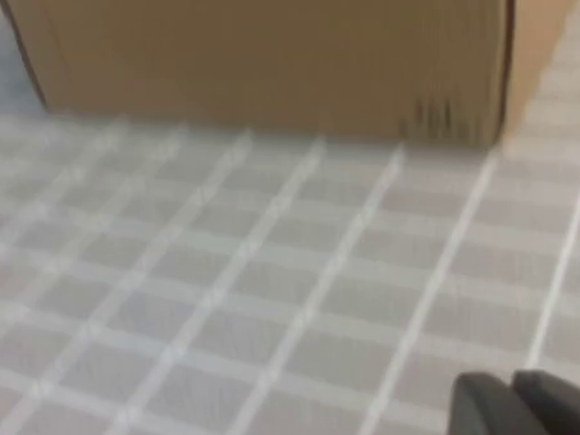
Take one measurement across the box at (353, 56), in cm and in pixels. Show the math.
True size ≈ 33.7 cm
Edge pixels: (23, 56), (549, 56)
Size in pixels = 549 − 23 = 526 px
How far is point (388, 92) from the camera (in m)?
0.419
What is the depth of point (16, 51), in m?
0.644
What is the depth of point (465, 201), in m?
0.388
